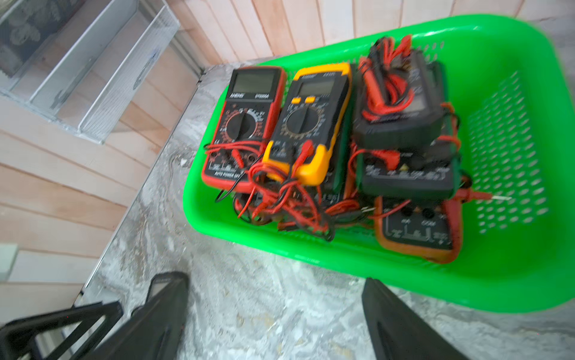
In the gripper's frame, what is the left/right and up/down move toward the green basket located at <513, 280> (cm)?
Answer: 15.5 centimetres right / 2.7 centimetres down
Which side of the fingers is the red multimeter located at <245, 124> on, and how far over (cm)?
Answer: 4.5 centimetres left
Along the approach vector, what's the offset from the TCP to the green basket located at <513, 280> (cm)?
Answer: 2.8 centimetres
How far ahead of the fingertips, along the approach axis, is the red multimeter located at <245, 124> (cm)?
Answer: 21.9 centimetres
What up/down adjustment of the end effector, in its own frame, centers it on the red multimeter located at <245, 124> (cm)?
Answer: 2.4 centimetres up
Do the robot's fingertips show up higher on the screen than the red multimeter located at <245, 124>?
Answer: no
